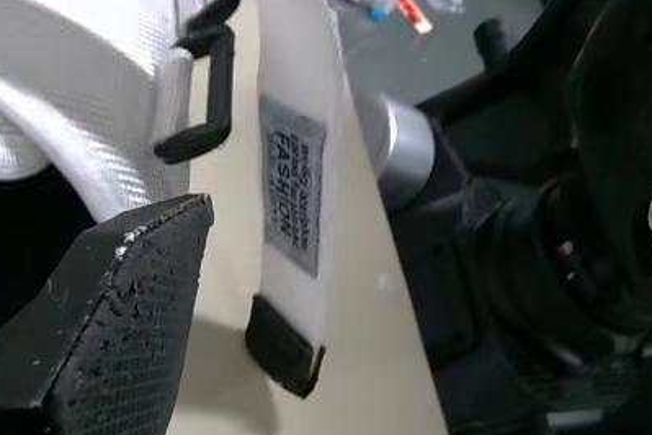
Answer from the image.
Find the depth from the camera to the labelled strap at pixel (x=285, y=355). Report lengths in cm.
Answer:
It's 15.9 cm away.
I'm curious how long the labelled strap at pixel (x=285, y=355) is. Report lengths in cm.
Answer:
I make the labelled strap at pixel (x=285, y=355) about 2.3 cm.
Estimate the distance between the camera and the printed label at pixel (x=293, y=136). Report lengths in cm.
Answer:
I'd say 13.5 cm.
